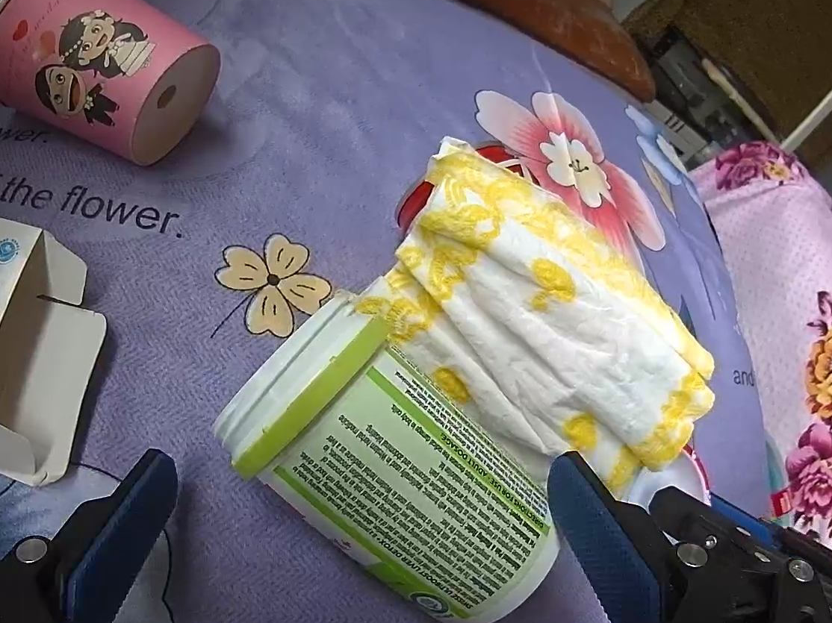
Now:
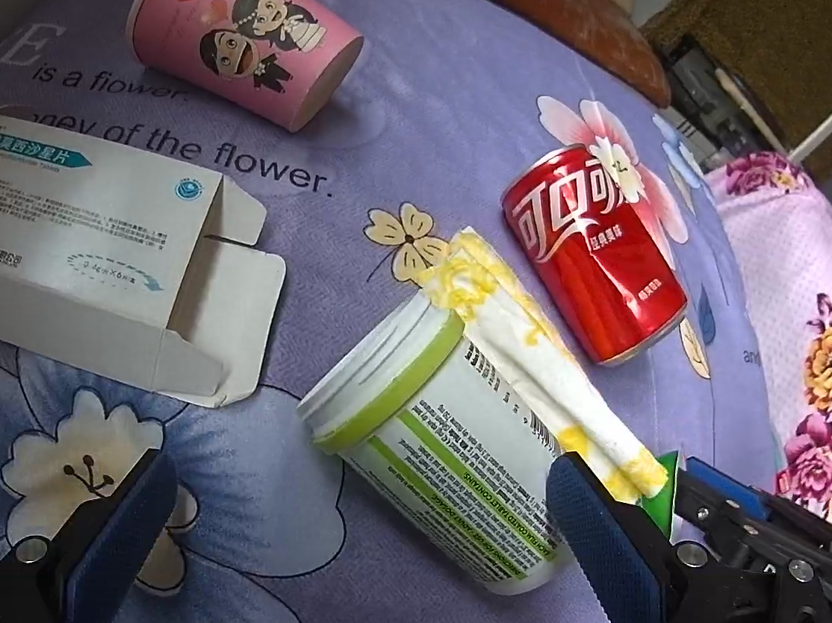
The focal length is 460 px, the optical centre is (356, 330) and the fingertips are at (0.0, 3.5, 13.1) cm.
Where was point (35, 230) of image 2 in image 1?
out of view
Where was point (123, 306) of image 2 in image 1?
out of view
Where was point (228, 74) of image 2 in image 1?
[63, 112]
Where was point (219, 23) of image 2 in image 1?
[47, 58]
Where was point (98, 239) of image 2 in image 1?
out of view
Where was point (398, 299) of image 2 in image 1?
[248, 355]
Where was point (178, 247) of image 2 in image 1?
out of view
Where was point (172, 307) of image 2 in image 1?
out of view
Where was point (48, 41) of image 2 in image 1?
out of view
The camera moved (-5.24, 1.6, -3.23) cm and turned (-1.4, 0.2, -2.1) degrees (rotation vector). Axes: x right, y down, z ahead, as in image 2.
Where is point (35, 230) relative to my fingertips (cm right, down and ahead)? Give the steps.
Match in image 1: out of view, so can't triangulate
Estimated depth ≈ 11.5 cm
Right of the camera ≈ -10.0 cm
Down from the camera ≈ -3.1 cm
Offset = (right, down, depth) - fingertips = (-10.0, -3.1, 11.5) - (0.0, 3.5, 13.1) = (-10.0, -6.6, -1.6) cm
Is that point where the fingertips would close? no
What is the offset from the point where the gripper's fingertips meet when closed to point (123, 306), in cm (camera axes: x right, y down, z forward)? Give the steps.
Match in image 1: out of view, so can't triangulate
Estimated depth ≈ 12.1 cm
Right of the camera ≈ -6.8 cm
Down from the camera ≈ -0.7 cm
Offset = (right, down, depth) - fingertips = (-6.8, -0.7, 12.1) - (0.0, 3.5, 13.1) = (-6.8, -4.2, -1.0) cm
Is that point where the fingertips would close? no
